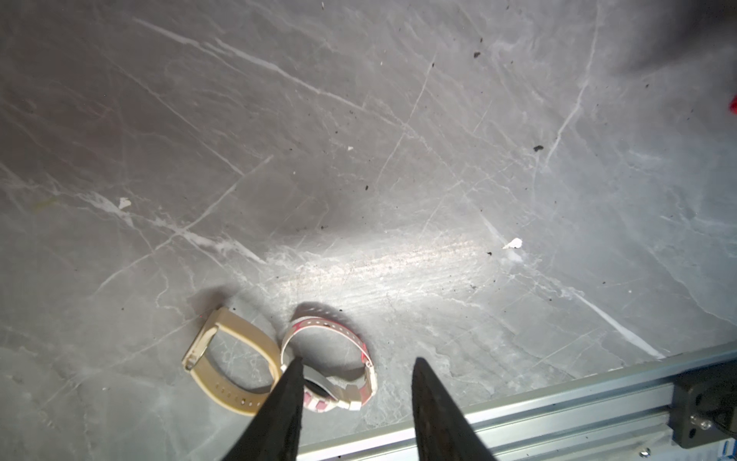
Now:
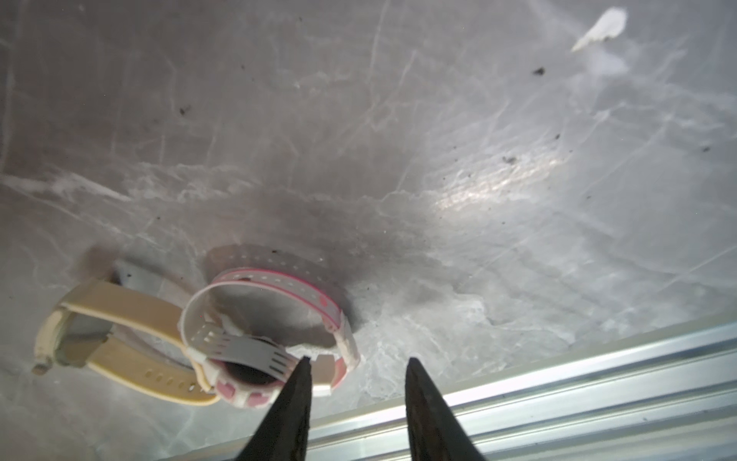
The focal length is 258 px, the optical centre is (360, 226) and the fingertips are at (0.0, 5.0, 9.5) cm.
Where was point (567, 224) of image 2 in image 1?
[495, 323]
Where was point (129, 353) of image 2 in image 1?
[208, 367]
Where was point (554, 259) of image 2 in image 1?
[487, 341]
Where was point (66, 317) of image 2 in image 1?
[215, 333]
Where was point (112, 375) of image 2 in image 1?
[199, 382]
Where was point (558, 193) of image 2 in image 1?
[492, 307]
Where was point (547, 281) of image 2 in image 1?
[483, 353]
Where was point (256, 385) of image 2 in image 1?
[320, 395]
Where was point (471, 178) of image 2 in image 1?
[455, 292]
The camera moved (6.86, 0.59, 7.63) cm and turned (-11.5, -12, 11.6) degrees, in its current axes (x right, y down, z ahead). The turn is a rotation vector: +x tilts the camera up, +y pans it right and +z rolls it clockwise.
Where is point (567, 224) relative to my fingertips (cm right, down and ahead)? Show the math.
Same point in image 1: (495, 323)
Lens distortion: small, but non-square pixels can throw off triangulation
Depth by eye ≈ 9.8 cm
Right of the camera = (x - centre x) × depth / focal length = (567 - 360) × 9.8 / 258 = 7.9 cm
Down from the camera = (y - centre y) × depth / focal length = (224 - 226) × 9.8 / 258 = -0.1 cm
From the fingertips = (right, down, depth) - fingertips = (7.9, -0.1, 9.8) - (0.0, 5.0, 9.5) = (7.9, -5.1, 0.3) cm
Between the fingers? no
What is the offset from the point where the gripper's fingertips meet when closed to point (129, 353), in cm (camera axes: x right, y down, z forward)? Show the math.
Same point in image 1: (208, 367)
Lens distortion: small
Corrected for the turn = (208, 367) rotated by (11.5, 12, -11.6) degrees = (304, 315)
Parallax in x = 304 - 129 = 175 px
Pixels from centre = 304 - 360 = -56 px
Depth = (focal length × move right - pixels from centre × move ahead) / parallax = (258 × 6.86 - (-56) × 7.63) / 175 = (1769.88 - (-427.28)) / 175 = 2197.16 / 175 = 12.6 cm
Right of the camera ≈ -11.3 cm
Down from the camera ≈ 5.8 cm
From the fingertips = (right, down, depth) - fingertips = (-11.3, 5.8, 12.6) - (0.0, 5.0, 9.5) = (-11.3, 0.8, 3.1) cm
Between the fingers? no
